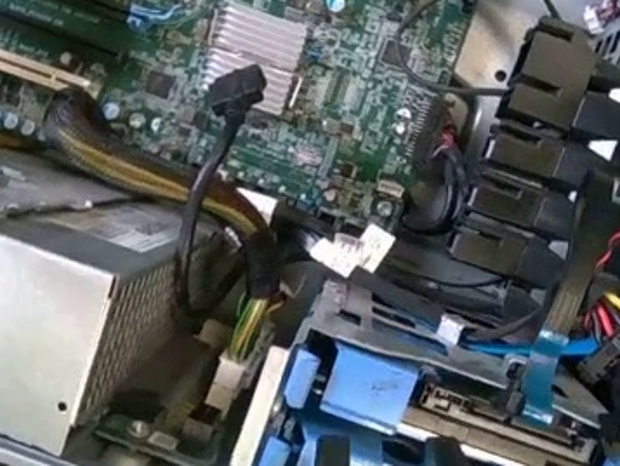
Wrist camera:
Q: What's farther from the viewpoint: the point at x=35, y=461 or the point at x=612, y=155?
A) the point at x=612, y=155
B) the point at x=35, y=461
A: A)
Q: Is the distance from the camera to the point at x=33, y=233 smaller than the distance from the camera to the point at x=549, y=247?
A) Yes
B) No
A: A)
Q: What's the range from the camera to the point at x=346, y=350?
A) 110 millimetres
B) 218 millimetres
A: B)
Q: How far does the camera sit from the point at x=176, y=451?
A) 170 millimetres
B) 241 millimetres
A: B)
